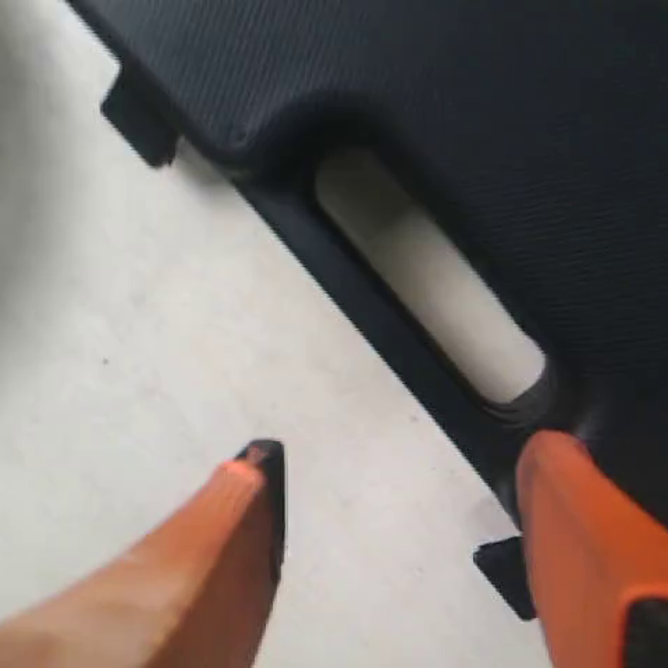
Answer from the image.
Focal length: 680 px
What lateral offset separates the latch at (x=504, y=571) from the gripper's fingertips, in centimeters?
2.9 cm right
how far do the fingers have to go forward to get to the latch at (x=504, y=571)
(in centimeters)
~6.4 cm
